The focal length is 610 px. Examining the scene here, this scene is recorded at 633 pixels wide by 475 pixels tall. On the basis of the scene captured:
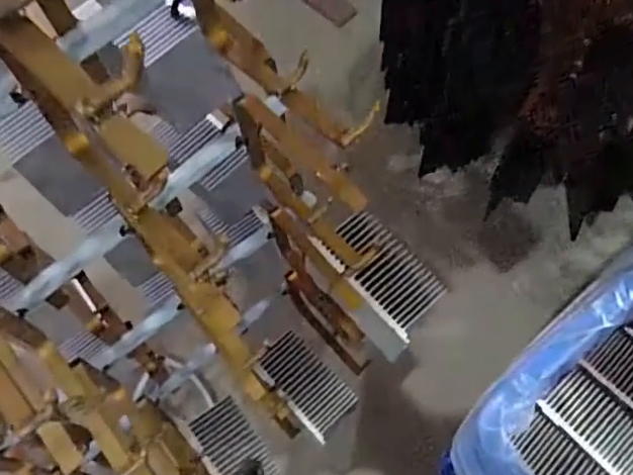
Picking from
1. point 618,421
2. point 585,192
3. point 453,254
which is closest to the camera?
point 618,421

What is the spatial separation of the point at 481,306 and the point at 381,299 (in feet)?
1.108

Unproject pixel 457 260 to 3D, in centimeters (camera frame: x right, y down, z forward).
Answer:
(18.0, 2.9, 77.5)

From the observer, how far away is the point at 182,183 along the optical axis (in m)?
0.384

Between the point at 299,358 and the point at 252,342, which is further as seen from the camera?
the point at 252,342

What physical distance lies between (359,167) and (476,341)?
0.929 feet

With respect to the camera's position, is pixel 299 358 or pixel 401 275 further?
pixel 299 358

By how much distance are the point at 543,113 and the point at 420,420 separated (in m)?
0.369

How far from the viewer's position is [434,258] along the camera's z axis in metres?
0.775

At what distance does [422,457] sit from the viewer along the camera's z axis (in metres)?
0.673

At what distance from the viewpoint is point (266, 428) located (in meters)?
0.682

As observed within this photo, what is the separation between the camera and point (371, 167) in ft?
2.765

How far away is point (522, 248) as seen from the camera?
74.4 cm

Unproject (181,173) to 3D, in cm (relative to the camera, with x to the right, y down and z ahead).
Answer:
(-8.5, -4.0, 38.2)

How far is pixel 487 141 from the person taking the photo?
0.695 m

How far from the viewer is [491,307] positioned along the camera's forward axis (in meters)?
0.749

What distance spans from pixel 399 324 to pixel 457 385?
30.0 centimetres

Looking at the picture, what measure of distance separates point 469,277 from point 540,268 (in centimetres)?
9.3

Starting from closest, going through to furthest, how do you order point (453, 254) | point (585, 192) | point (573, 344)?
point (573, 344) → point (585, 192) → point (453, 254)

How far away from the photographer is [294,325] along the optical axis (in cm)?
74.0

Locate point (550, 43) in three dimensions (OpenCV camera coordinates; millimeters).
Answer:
(246, -204, 639)

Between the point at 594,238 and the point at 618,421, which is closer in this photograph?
the point at 618,421

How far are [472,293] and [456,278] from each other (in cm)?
2.7
